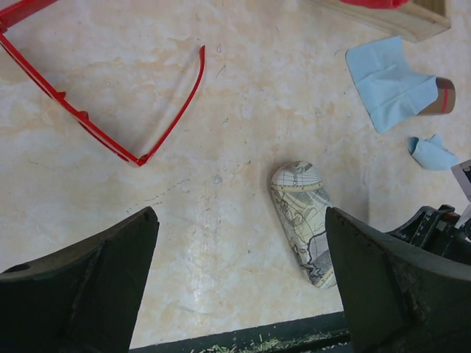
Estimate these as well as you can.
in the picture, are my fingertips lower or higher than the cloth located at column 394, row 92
lower
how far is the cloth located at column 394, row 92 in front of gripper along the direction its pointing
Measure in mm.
296mm
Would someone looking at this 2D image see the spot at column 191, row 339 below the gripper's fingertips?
yes
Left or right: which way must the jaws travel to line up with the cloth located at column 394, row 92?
right
